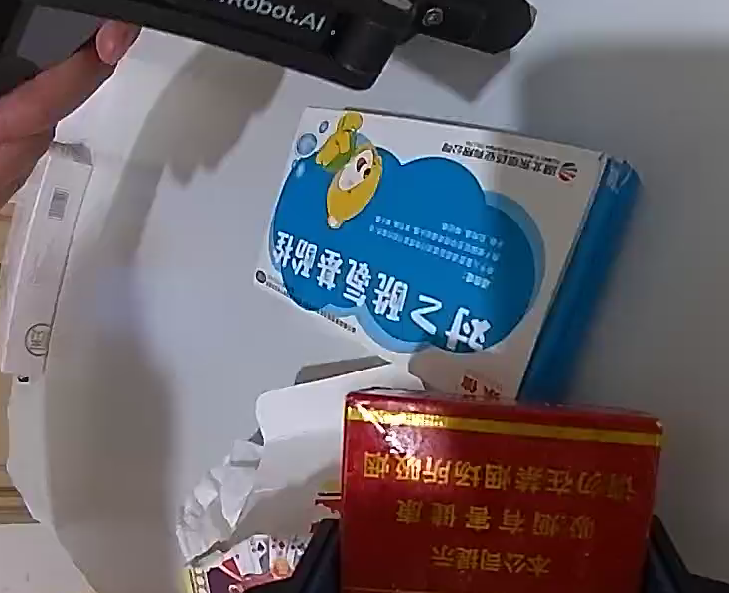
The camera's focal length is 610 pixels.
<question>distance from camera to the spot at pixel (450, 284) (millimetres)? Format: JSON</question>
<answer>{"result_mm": 135}</answer>
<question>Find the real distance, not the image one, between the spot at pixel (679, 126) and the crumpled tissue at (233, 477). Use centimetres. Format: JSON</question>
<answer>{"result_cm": 16.1}</answer>
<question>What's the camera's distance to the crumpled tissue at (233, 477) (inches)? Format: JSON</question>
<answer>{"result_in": 7.4}</answer>
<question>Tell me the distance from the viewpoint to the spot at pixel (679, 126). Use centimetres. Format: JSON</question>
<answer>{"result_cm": 11.9}</answer>
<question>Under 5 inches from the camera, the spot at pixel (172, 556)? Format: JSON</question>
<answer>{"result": false}</answer>
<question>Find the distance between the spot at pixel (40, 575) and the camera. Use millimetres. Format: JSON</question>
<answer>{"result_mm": 1141}</answer>
